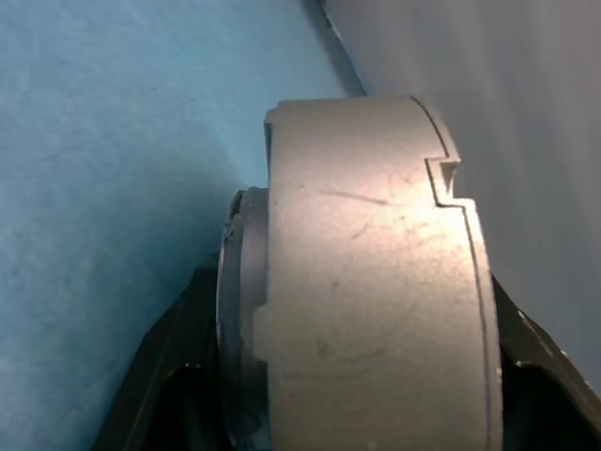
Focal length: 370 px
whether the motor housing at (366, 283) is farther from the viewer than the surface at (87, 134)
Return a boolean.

false

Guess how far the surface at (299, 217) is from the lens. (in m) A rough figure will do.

Looks like 0.06 metres.

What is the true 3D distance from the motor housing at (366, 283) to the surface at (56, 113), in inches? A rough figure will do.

Best guess: 4 inches.

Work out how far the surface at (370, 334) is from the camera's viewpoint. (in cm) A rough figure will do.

The surface at (370, 334) sits about 6 centimetres away.

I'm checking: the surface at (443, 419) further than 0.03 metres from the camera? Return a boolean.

true

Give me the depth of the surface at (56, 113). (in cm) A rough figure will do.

I'd estimate 10 centimetres.

